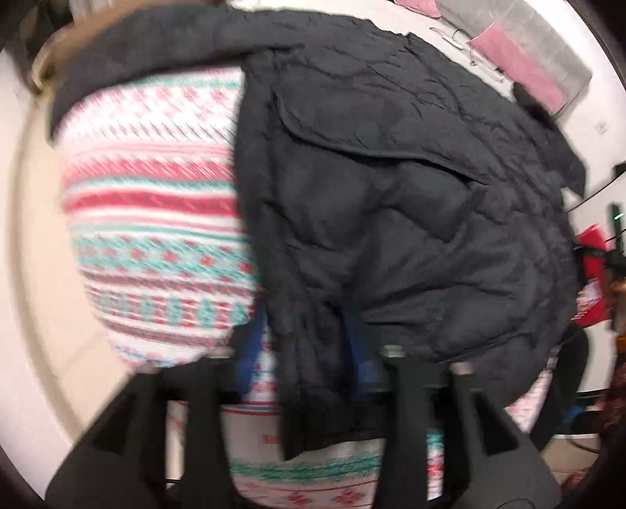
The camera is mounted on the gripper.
(1) From where the camera sits, does pixel 131,367 lie nearer than pixel 225,136? True or false?
Solution: True.
(2) Find the depth of pixel 254,152. In cm, please. A rough figure will do. Leave out the unit.
Solution: 14
(3) camera to pixel 291,443 distance pls
In cm, please. A rough figure will do. Leave out the unit.
Solution: 9
(4) Does pixel 276,272 fall at a range of less than 28 cm from the camera? True or false?
Solution: True.
(5) Measure how far pixel 255,277 and pixel 254,152 are from each other. In cm, please. A rough figure will do. Leave out the unit.
Solution: 8
(6) Say how far pixel 291,443 is from pixel 102,189. In cm, please. A rough figure will do. Leave out the unit.
Solution: 20
(7) Depth reading at pixel 255,277? In cm, please. A rough figure will do. Leave out the unit.
Solution: 12
(8) In this picture, how far from the camera is pixel 102,189? In cm, please. A rough figure will do. Leave out the unit.
Solution: 12
